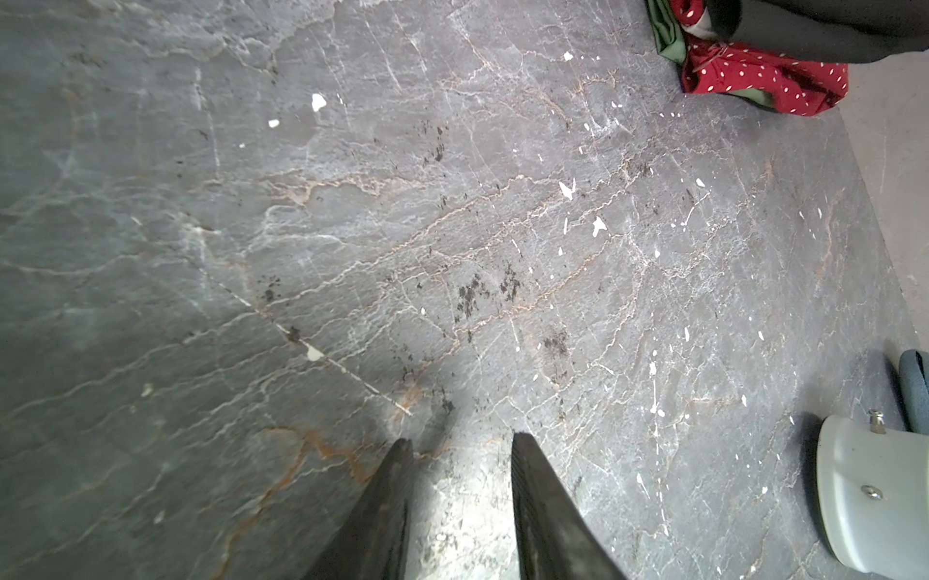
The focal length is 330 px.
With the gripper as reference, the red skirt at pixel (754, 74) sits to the right.
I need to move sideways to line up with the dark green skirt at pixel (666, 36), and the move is 5.5 inches right.
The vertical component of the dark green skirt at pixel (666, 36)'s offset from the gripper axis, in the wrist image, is 5.0 inches up.
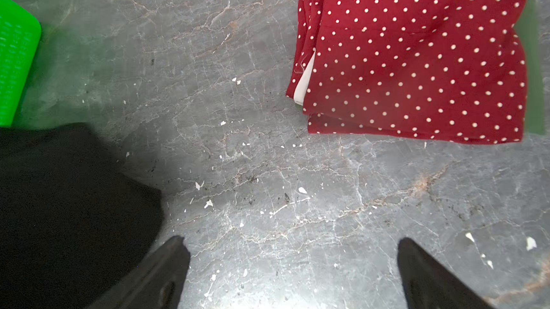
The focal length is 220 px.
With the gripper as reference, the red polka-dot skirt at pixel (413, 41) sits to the right.
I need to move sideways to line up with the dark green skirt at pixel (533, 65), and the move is 9.3 inches right.
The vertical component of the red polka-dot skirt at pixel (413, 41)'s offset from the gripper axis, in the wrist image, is 2.5 inches up.
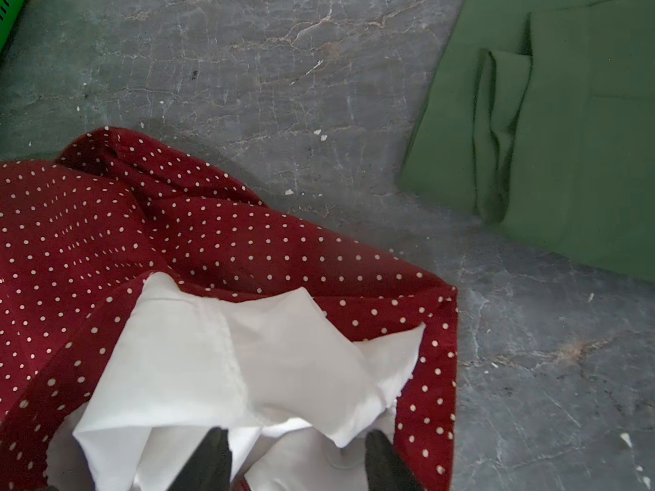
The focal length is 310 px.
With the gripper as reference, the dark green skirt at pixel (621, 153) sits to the right.
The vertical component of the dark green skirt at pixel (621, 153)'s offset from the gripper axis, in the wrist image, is 2.2 inches up.
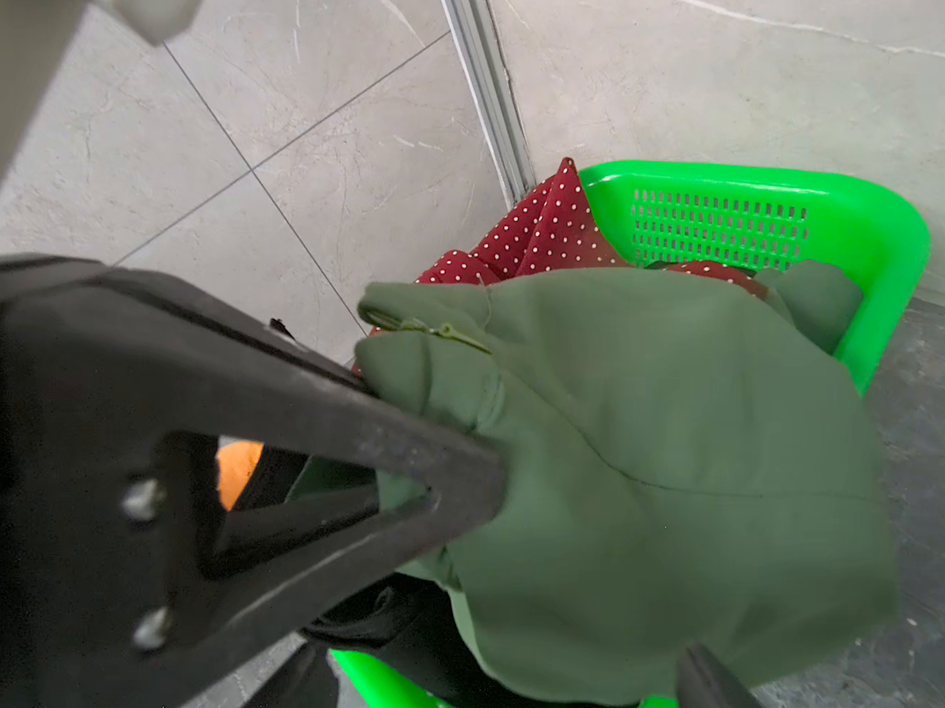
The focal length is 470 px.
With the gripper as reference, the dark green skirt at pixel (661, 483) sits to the right.
